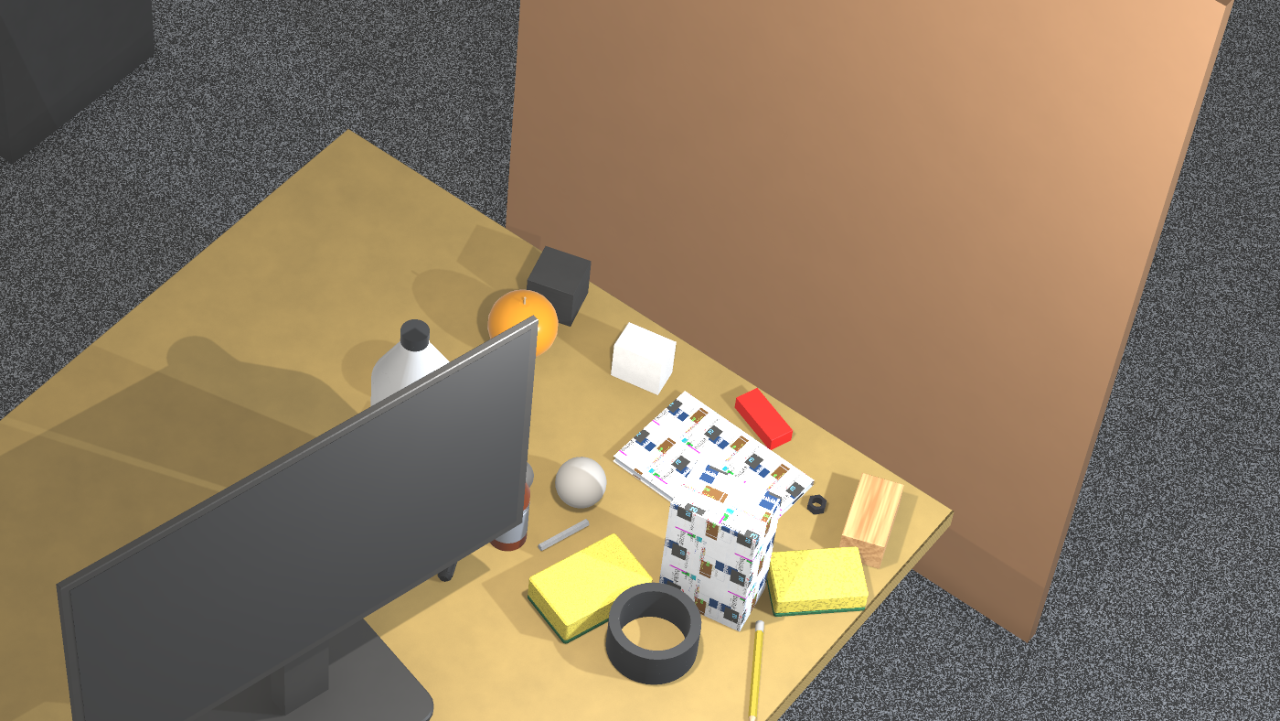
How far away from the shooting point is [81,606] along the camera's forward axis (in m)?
2.770

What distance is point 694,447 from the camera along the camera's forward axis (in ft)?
11.316

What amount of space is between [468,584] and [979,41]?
2.770ft

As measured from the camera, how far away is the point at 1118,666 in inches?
162.10

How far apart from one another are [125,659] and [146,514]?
48.1 centimetres

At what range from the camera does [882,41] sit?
3578mm

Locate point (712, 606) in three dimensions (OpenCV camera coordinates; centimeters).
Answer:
(7.8, 26.4, 329.7)

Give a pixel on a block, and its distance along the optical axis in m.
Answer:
[763, 419], 3.471 m

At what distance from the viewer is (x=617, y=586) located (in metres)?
3.287

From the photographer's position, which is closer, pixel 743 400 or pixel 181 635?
pixel 181 635

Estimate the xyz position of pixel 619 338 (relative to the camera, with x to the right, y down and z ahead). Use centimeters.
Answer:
(-2.3, -2.5, 348.1)

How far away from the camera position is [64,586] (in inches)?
107.60

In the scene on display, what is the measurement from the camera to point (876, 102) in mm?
3651

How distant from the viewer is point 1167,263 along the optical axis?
4.586 meters

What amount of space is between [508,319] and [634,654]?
457 mm

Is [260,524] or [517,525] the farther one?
[517,525]

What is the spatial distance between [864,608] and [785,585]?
9.3 centimetres

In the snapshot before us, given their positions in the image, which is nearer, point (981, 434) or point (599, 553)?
point (599, 553)
